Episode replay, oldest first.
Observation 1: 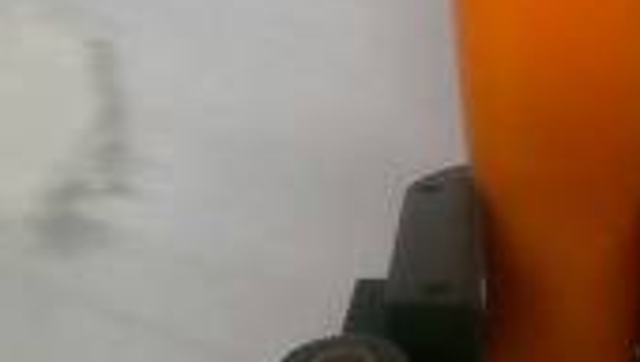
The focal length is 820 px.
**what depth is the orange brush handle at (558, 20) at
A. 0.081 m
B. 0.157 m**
A

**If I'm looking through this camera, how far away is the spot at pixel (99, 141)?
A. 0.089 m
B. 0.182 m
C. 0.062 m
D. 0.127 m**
B

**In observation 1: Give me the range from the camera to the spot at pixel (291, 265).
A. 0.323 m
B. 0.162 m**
B

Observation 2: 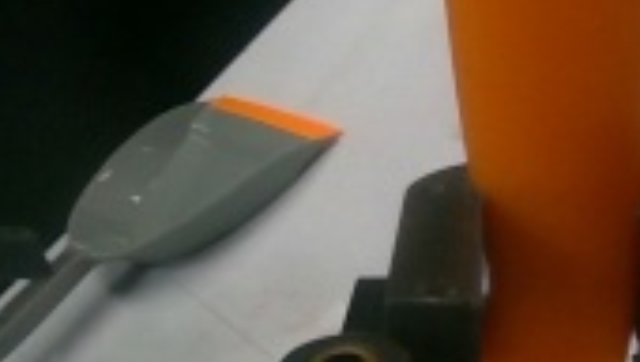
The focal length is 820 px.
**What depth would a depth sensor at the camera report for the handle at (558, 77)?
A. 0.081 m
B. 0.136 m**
A

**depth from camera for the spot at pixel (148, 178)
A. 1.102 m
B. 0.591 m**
B

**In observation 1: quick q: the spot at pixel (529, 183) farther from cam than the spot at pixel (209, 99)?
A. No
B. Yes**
A

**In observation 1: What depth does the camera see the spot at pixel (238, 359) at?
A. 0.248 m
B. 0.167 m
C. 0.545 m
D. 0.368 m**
B

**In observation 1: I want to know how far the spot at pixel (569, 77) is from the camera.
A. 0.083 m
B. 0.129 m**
A

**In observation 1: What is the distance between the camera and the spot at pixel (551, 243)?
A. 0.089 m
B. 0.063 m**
A

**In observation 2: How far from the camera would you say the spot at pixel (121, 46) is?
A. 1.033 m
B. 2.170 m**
A

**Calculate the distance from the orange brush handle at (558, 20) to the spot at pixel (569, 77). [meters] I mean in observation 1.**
0.006 m

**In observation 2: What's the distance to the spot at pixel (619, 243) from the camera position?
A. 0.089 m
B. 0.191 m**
A

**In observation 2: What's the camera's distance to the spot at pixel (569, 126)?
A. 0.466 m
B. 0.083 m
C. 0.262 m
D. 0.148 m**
B

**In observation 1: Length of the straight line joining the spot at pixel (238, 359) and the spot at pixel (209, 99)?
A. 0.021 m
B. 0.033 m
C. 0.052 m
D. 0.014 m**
C

